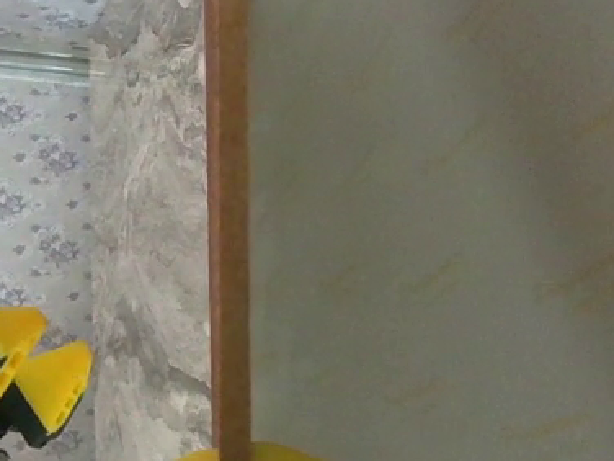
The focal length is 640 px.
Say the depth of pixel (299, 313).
approximately 12.0 inches
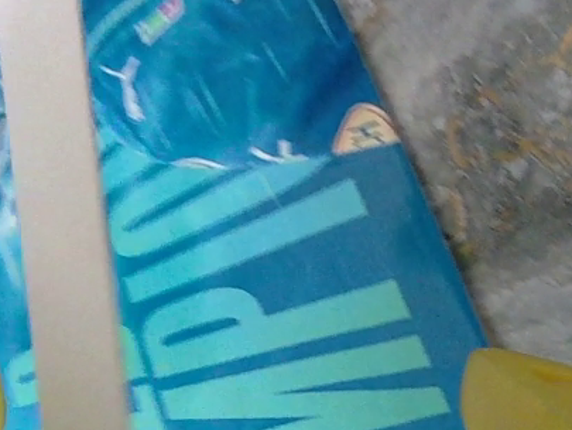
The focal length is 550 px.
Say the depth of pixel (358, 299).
approximately 6.2 inches
